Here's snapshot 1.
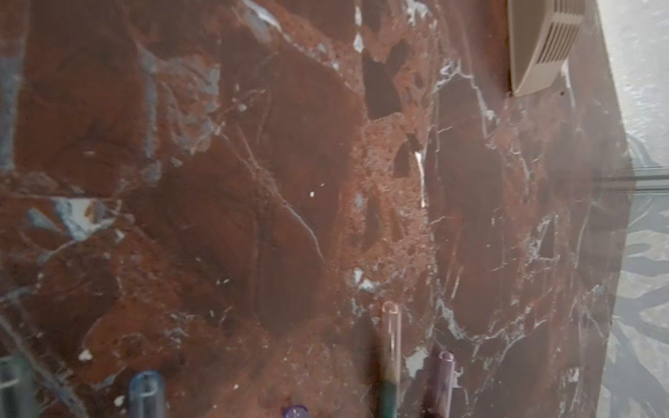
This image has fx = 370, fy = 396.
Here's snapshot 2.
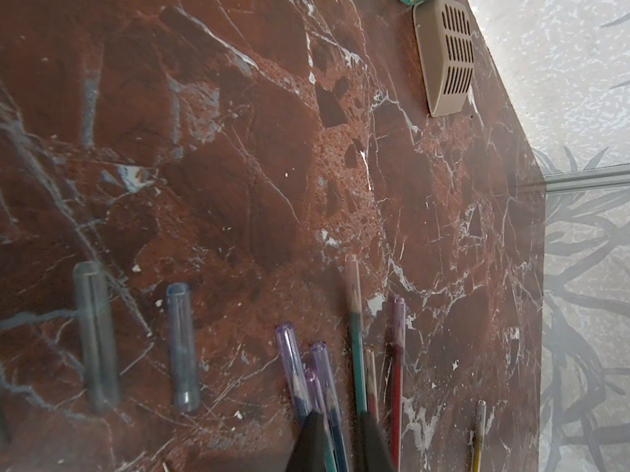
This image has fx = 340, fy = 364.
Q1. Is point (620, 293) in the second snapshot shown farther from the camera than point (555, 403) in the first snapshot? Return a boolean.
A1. True

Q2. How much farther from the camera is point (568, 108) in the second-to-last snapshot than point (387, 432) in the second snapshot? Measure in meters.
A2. 0.127 m

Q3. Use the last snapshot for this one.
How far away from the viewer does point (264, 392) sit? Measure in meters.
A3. Approximately 0.176 m

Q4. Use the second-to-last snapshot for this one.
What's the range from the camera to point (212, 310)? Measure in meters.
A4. Approximately 0.110 m

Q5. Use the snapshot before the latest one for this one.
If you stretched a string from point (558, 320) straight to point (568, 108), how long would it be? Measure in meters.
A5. Approximately 0.195 m

